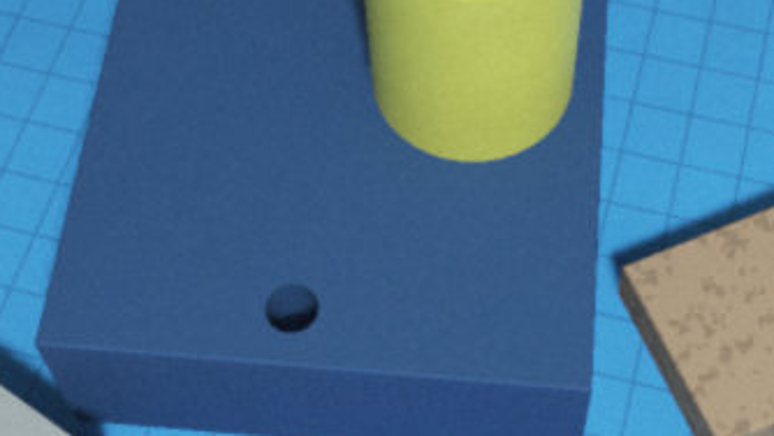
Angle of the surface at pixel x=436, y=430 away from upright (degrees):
0°
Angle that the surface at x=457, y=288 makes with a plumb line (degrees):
90°
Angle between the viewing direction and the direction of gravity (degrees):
28°
